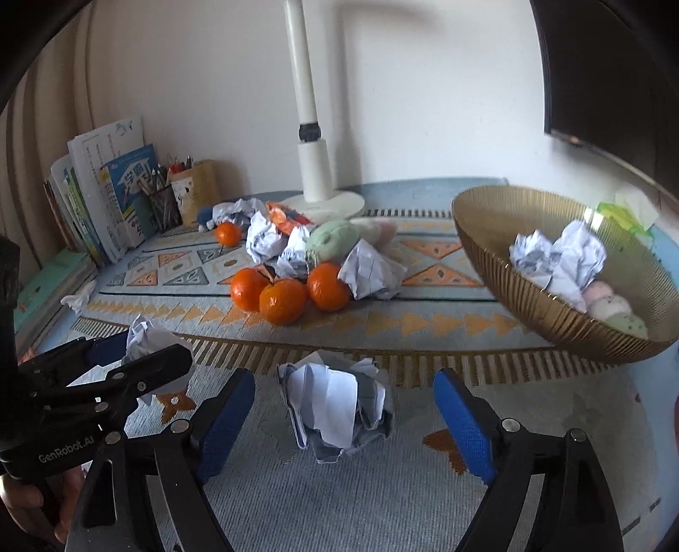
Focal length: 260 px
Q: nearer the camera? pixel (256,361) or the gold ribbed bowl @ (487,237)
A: Pixel (256,361).
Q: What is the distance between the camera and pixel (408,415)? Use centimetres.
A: It's about 14.4cm away.
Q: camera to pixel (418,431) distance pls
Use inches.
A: I'd estimate 5.3in.
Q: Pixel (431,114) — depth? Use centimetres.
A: 33.7cm from the camera.
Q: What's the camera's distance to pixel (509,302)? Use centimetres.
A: 14.9cm from the camera.
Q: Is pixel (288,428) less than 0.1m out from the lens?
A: no
